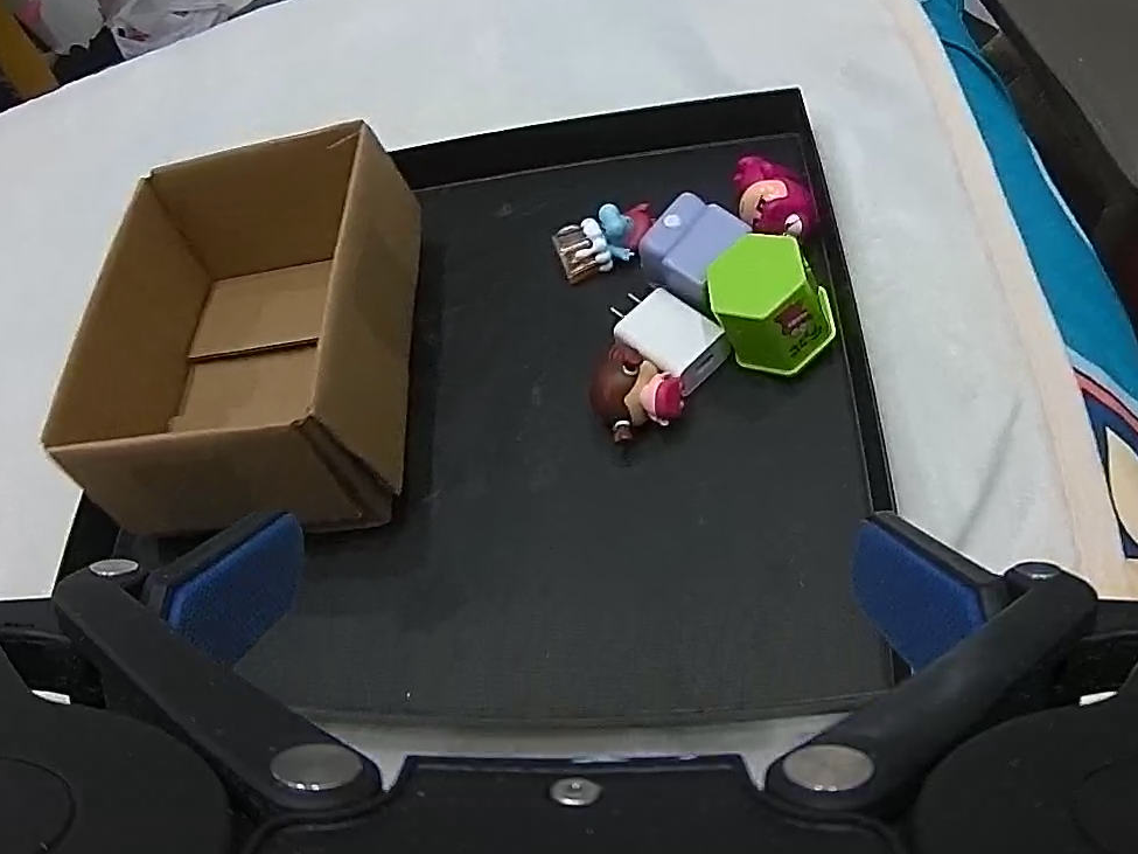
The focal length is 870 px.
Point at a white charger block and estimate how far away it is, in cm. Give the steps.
Position in the image: (663, 330)
Opposite edges: (634, 307), (716, 370)
Size in pixels = √((716 − 634)² + (370 − 307)²) = 103 px
Real size ≈ 5.1 cm
Depth = focal length × real size / size in pixels = 870 × 5.1 / 103 = 43.1 cm
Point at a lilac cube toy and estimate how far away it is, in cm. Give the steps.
Position in the image: (689, 235)
Opposite edges: (665, 286), (715, 205)
Size in pixels = √((715 − 665)² + (286 − 205)²) = 95 px
Real size ≈ 4.8 cm
Depth = focal length × real size / size in pixels = 870 × 4.8 / 95 = 44.0 cm
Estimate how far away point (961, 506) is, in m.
0.347
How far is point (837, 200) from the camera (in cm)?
46.9
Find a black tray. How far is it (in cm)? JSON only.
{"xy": [552, 577], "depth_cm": 37.7}
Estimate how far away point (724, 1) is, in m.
0.604
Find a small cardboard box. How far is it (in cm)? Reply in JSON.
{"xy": [235, 372], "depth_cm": 48.0}
